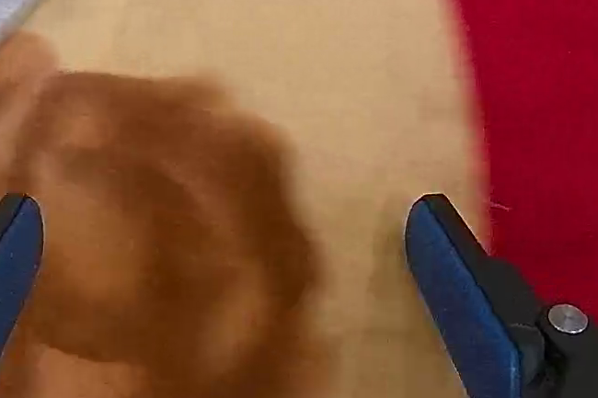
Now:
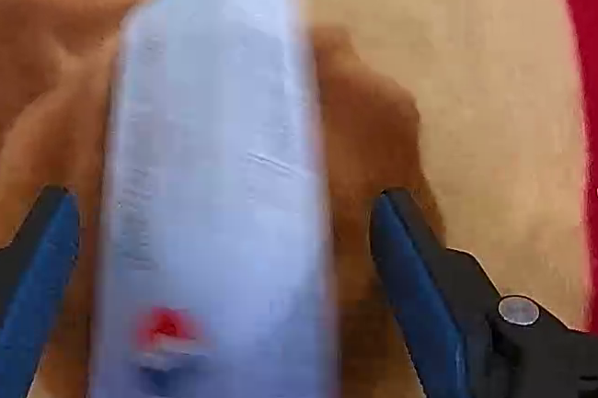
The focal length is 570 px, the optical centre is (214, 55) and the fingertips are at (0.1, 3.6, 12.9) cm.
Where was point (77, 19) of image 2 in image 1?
out of view
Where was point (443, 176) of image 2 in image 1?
[340, 200]
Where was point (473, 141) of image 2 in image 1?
[366, 158]
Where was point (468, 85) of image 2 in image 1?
[354, 102]
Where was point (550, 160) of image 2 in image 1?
[450, 166]
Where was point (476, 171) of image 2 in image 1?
[372, 190]
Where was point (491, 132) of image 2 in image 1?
[384, 147]
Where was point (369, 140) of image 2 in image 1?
[265, 172]
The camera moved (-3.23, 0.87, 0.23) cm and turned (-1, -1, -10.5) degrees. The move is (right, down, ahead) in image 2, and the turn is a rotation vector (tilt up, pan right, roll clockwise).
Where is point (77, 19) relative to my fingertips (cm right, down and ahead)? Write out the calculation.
Match in image 1: out of view, so can't triangulate
Estimated depth ≈ 17.8 cm
Right of the camera = (x − centre x) × depth / focal length = (77 − 214) × 17.8 / 570 = -4.3 cm
Down from the camera = (y − centre y) × depth / focal length = (19 − 55) × 17.8 / 570 = -1.1 cm
Offset = (right, down, depth) − fingertips = (-4.3, -1.1, 17.8) − (0.1, 3.6, 12.9) = (-4.4, -4.7, 4.9) cm
If I closed now, would that point be between the fingertips? no
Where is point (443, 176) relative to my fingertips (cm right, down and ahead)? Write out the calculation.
Match in image 1: (340, 200)
Lens distortion: too large to triangulate
Estimated depth ≈ 12.7 cm
Right of the camera ≈ 5.5 cm
Down from the camera ≈ 2.9 cm
Offset = (right, down, depth) − fingertips = (5.5, 2.9, 12.7) − (0.1, 3.6, 12.9) = (5.4, -0.7, -0.2) cm
If I closed now, would that point be between the fingertips? no
